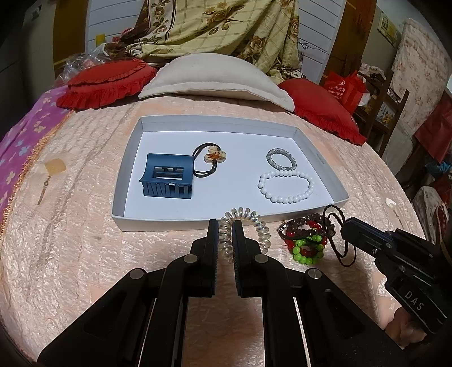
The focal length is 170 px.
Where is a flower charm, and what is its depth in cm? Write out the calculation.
Location: (214, 154)
Edges: (208, 153), (224, 161)
Apparent size = √((224 - 208)² + (161 - 153)²) = 18 px
Real size ≈ 2.9 cm
Depth = focal length × real size / apparent size = 170 × 2.9 / 18 = 27.4 cm
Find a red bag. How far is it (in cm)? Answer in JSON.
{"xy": [347, 89], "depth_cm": 84.9}
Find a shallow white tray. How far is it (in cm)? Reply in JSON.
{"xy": [247, 140], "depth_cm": 33.1}
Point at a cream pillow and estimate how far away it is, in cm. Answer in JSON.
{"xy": [201, 74], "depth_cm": 39.0}
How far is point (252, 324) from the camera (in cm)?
13.1
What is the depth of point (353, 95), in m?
0.838
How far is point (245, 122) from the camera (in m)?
0.332
